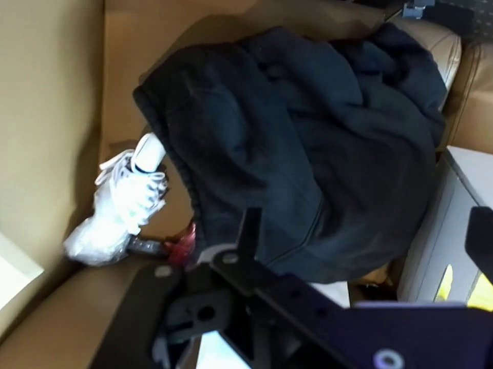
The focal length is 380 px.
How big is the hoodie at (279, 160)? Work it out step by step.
Physical size ≈ 39.5 cm
Edge pixels: (183, 181), (444, 126)
Size in pixels = √((444 − 183)² + (181 − 126)²) = 267 px
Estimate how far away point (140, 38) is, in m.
0.600
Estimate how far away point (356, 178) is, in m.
0.505
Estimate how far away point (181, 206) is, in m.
0.651
